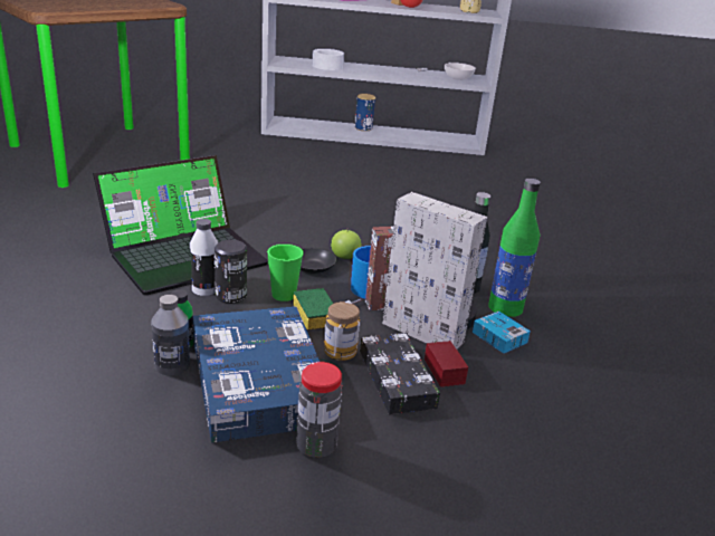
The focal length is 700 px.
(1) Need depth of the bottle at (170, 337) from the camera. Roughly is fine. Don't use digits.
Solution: One hundred twenty-one centimetres
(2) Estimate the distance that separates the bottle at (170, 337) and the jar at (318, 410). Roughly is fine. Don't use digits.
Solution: Thirty-three centimetres
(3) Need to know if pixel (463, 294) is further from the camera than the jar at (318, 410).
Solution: Yes
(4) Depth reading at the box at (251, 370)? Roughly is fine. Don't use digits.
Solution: One hundred nineteen centimetres
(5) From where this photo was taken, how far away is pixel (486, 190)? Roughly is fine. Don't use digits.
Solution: Two hundred seventeen centimetres
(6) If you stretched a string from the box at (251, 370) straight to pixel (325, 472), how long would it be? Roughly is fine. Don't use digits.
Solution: Twenty-three centimetres
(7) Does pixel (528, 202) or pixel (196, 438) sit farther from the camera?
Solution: Pixel (528, 202)
